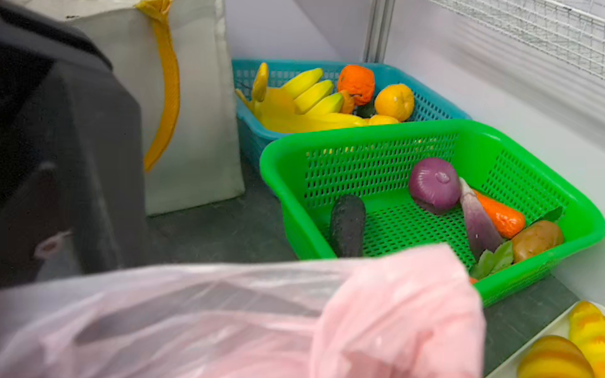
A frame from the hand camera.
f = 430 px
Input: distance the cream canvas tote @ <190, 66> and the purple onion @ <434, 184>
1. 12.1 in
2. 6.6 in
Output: 1
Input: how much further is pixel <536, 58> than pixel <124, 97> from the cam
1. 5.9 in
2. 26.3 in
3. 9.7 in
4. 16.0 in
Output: 4
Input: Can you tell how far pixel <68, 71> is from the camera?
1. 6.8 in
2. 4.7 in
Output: 2
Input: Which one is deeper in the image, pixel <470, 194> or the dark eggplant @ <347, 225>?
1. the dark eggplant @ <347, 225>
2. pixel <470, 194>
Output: 2
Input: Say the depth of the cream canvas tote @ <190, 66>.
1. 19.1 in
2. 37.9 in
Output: 1
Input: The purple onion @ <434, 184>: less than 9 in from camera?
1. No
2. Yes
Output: 1
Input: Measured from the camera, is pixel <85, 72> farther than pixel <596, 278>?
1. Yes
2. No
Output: 2
